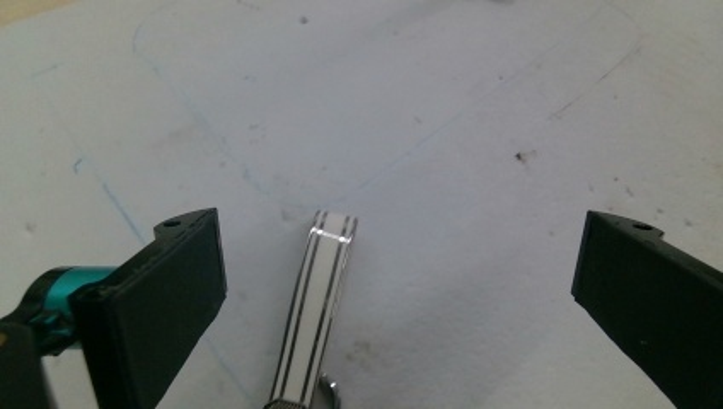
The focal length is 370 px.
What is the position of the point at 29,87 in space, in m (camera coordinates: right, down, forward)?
(-0.173, -0.061, 0.192)

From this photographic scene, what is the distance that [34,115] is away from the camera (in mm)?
184

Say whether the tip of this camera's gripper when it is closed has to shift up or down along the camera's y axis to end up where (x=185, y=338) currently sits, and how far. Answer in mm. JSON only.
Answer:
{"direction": "down", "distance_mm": 20}

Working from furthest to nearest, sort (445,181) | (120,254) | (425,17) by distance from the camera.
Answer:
1. (425,17)
2. (445,181)
3. (120,254)

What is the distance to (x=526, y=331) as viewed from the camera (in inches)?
6.06

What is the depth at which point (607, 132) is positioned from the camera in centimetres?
20.9

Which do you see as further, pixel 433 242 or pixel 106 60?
pixel 106 60

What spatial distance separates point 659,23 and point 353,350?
307mm

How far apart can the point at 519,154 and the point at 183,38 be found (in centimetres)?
20.3

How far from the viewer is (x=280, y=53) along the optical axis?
21.7cm

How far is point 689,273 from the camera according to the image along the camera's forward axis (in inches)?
2.61

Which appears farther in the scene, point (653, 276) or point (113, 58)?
point (113, 58)

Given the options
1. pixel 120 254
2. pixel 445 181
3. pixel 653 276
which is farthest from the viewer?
pixel 445 181

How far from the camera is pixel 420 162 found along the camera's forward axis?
189 mm

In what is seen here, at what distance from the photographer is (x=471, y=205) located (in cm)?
18.0

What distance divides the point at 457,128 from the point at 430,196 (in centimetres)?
4.7

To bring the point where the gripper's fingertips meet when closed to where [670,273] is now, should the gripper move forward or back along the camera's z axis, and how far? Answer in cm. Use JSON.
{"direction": "back", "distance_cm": 4.4}

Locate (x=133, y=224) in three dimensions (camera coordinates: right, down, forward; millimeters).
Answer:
(-100, 9, 162)

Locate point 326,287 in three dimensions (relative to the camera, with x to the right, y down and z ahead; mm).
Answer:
(-13, 30, 136)

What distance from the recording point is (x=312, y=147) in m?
0.188

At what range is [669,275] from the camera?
0.070 m

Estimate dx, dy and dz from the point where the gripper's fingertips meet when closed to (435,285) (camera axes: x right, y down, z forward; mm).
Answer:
(22, 28, 47)

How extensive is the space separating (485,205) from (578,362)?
7.6 cm

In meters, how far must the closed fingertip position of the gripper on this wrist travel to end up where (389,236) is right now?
0.056

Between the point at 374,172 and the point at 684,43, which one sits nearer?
the point at 374,172

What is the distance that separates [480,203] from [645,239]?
10.3cm

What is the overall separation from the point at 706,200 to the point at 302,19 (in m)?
0.249
